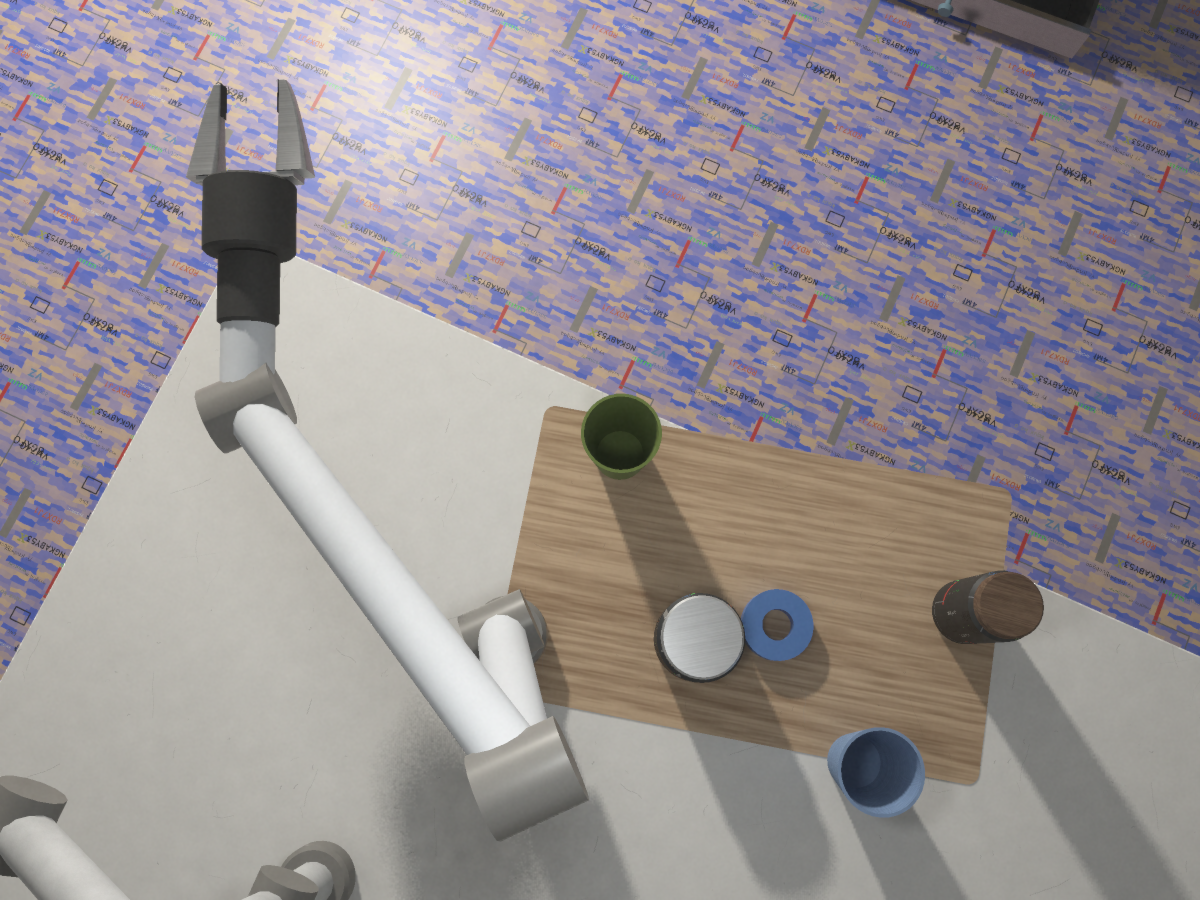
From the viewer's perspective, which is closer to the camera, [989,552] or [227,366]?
[227,366]

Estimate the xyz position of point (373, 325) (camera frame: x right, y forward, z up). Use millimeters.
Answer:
(-247, 1205, 136)

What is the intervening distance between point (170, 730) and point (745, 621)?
23.41 inches

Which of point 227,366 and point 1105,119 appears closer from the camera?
point 227,366

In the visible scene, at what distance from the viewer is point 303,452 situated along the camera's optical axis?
0.877m

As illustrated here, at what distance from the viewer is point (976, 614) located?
3.318 ft

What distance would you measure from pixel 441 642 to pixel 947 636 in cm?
58.8

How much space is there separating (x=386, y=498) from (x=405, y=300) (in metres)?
0.860

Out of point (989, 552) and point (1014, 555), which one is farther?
point (1014, 555)

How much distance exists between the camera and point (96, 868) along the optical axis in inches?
31.45

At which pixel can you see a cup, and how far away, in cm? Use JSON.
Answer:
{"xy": [877, 770], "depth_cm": 110.9}

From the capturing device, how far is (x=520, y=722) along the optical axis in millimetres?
730

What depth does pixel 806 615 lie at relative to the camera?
1124 millimetres

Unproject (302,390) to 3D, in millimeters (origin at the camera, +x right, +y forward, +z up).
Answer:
(-320, 1192, 64)

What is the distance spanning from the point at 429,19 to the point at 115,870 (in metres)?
1.564

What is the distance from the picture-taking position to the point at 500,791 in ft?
2.276

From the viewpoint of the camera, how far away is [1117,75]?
2.034 metres

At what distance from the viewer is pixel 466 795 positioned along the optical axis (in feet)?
3.646
